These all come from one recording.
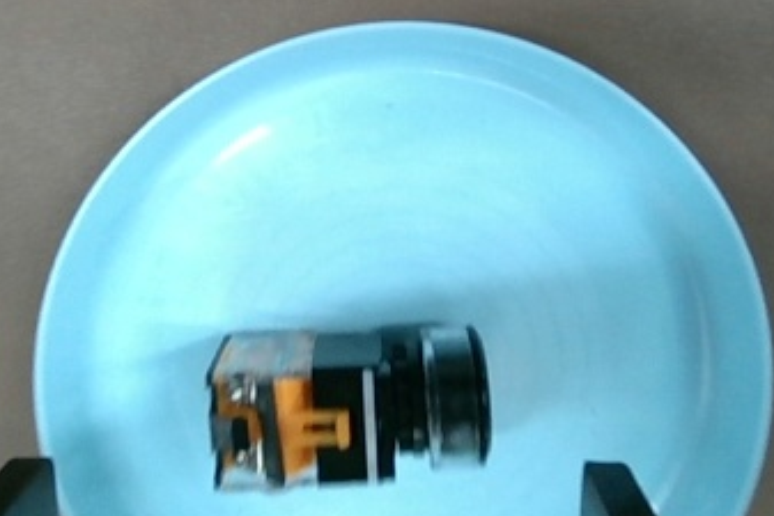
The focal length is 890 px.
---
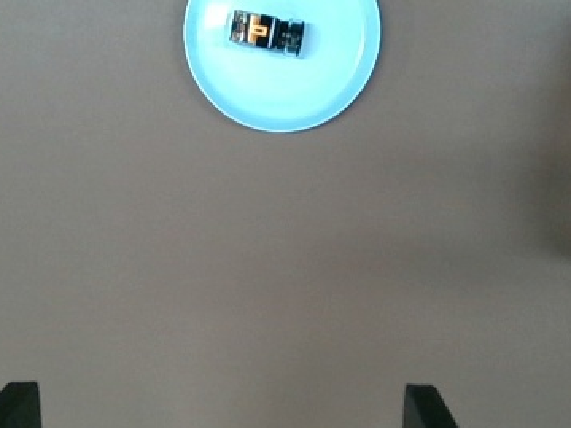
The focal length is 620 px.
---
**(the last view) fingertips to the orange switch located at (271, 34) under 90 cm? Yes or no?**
Yes.

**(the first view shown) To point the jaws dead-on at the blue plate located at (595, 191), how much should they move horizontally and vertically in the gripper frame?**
7 cm to the right; 5 cm up.

